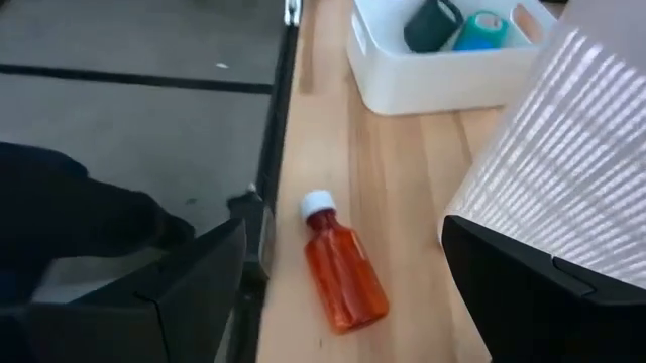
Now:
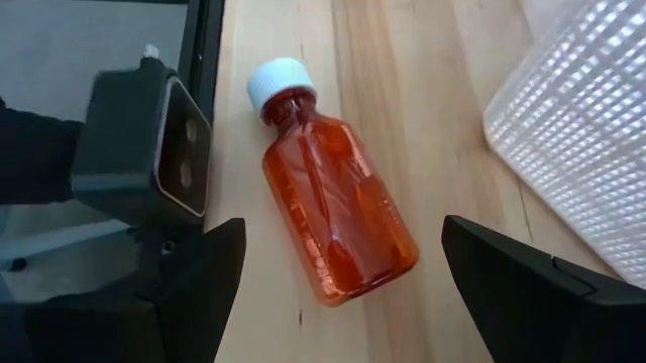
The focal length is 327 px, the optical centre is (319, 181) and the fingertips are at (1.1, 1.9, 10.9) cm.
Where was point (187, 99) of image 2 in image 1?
[270, 215]
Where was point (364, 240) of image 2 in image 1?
[359, 297]
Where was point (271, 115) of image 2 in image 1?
[311, 223]
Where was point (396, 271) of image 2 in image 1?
[377, 316]
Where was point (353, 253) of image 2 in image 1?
[353, 304]
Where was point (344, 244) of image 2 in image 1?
[348, 299]
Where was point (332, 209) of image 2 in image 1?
[342, 279]
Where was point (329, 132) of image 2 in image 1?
[343, 235]
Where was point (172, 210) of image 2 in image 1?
[260, 274]
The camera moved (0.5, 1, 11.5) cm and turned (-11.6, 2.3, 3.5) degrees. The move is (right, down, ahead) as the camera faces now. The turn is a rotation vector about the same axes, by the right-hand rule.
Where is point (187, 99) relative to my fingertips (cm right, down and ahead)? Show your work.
Same point in image 1: (270, 215)
Lens distortion: small
Corrected for the turn = (270, 215) rotated by (11.6, -2.3, -3.5) degrees = (257, 152)
Disparity in x = 257 - 187 = 70 px
Pixels from centre = 257 - 319 = -62 px
Depth = (focal length * move right - pixels from centre * move ahead) / disparity = (327 * 0.5 - (-62) * 11.5) / 70 = (163.5 - (-713)) / 70 = 876.5 / 70 = 12.5 cm
Right of the camera = (x - centre x) * depth / focal length = (187 - 319) * 12.5 / 327 = -5.0 cm
Down from the camera = (y - centre y) * depth / focal length = (99 - 181) * 12.5 / 327 = -3.1 cm
From the fingertips = (right, down, depth) - fingertips = (-5.0, -3.1, 12.5) - (1.1, 1.9, 10.9) = (-6.1, -5.0, 1.6) cm
Between the fingers? no
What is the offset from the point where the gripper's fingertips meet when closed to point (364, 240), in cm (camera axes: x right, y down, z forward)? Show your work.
Same point in image 1: (359, 297)
Lens distortion: small, but the shift is too small to rely on once the turn is undone
Depth by eye ~ 12.0 cm
Right of the camera = (x - centre x) * depth / focal length = (364 - 319) * 12.0 / 327 = 1.7 cm
Down from the camera = (y - centre y) * depth / focal length = (240 - 181) * 12.0 / 327 = 2.2 cm
From the fingertips = (right, down, depth) - fingertips = (1.7, 2.2, 12.0) - (1.1, 1.9, 10.9) = (0.6, 0.3, 1.1) cm
Between the fingers? maybe
